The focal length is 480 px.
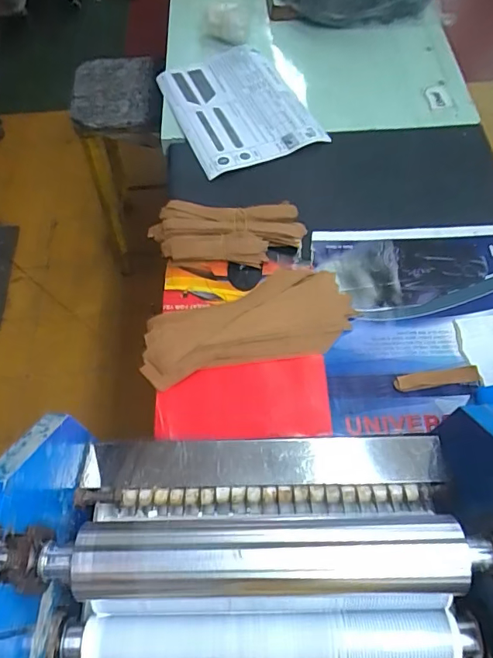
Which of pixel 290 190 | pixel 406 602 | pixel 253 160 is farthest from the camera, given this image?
pixel 290 190

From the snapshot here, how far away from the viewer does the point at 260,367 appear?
581mm

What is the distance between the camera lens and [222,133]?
2.579 ft

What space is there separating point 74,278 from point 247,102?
983 millimetres

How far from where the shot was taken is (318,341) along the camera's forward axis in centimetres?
58.6

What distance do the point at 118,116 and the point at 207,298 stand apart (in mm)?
713

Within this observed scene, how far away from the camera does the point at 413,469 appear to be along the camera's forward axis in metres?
0.419

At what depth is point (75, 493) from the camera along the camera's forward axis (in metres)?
0.411

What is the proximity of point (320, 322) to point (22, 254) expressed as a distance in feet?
4.607

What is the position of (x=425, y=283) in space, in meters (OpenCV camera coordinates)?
(0.237, -0.060, 0.633)

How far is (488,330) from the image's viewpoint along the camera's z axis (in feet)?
1.942

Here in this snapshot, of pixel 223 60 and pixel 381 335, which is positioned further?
pixel 223 60

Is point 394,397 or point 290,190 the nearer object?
point 394,397

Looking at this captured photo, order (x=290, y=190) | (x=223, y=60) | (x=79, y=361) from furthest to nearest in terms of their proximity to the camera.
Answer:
(x=79, y=361), (x=223, y=60), (x=290, y=190)

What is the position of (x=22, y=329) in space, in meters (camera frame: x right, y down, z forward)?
(-0.713, 0.001, 1.515)

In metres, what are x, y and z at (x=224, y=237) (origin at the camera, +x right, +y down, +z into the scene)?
(-0.030, -0.124, 0.646)

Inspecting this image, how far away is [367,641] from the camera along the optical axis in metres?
0.355

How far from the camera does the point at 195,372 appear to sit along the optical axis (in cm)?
56.9

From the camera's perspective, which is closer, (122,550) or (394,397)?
(122,550)

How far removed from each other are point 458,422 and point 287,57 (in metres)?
0.937

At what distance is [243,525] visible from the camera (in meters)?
0.335

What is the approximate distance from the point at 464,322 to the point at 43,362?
126.9 cm

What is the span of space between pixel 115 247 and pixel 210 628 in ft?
4.445
